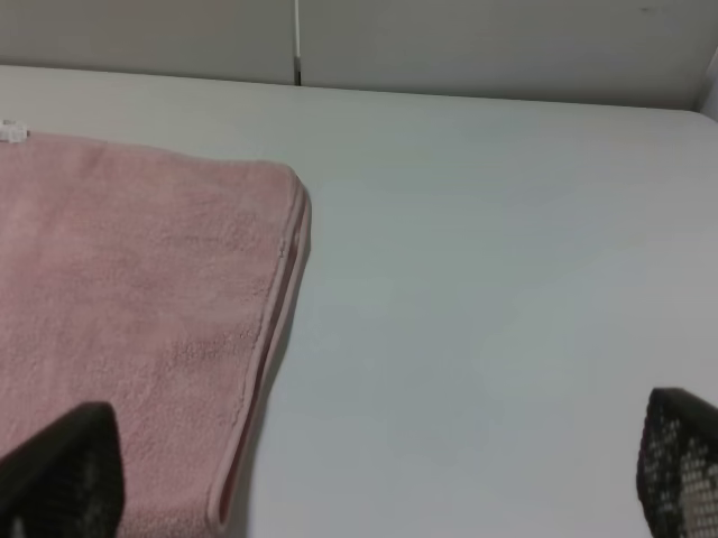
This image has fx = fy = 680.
Query: Camera distance of pixel (516, 413)? Answer in centimetres.
Result: 43.2cm.
Query: How far does pixel (548, 98) lie from the point of view of this shot? Answer in centimetres.
Result: 74.5cm.
Query: For the log: distance between pixel (268, 283) and pixel (548, 98)? Answer in centimetres.
Result: 42.4cm.
Query: Where along the depth axis is pixel (162, 19), counting from the camera? Answer in centimetres.
Result: 71.0cm.
Query: When you look at this picture and think about how far things are from the camera, which would you say is nearer, pixel (268, 283) or pixel (165, 494)?
Result: Pixel (165, 494).
Query: Could you check if pixel (177, 56) is closer to the camera than 60cm?
Result: No.
Query: Is distance camera to pixel (129, 462) smaller than 30cm?
Result: No.
Query: Say how far pixel (516, 413) is from pixel (162, 19). Answer in centimetres.
Result: 53.9cm.
